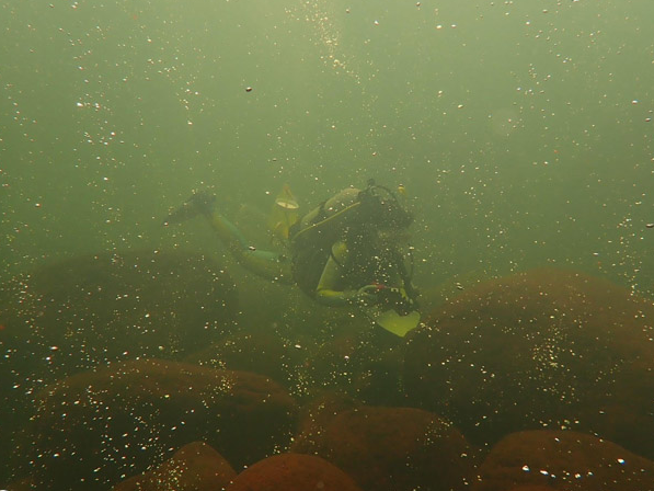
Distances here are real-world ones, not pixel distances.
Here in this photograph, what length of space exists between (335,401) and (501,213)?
15.5m

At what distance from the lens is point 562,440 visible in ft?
8.35

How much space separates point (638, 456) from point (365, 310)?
325 centimetres

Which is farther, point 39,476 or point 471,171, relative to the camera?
point 471,171

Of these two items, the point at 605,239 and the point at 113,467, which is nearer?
the point at 113,467

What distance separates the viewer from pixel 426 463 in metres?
2.50

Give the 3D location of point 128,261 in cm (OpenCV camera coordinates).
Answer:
(-333, 27, 614)

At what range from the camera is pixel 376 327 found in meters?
5.05

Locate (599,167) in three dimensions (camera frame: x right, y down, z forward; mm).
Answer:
(13827, -3954, 17877)

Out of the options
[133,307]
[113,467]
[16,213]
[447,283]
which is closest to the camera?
[113,467]

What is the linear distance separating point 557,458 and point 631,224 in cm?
1722

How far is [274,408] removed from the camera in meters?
3.35

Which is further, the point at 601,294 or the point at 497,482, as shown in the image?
the point at 601,294

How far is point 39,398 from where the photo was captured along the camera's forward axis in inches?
128

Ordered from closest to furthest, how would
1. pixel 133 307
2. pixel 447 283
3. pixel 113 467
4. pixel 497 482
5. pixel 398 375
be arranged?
pixel 497 482, pixel 113 467, pixel 398 375, pixel 133 307, pixel 447 283

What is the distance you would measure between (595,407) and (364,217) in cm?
330

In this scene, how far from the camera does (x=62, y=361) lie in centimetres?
458

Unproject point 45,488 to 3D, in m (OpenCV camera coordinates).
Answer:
(-2.19, 1.89, 2.80)

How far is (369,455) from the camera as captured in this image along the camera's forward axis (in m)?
2.56

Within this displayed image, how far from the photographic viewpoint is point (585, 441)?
252 cm

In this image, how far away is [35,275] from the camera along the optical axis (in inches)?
224

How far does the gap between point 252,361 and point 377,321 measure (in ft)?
5.60

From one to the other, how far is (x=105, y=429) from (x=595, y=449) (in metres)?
3.73
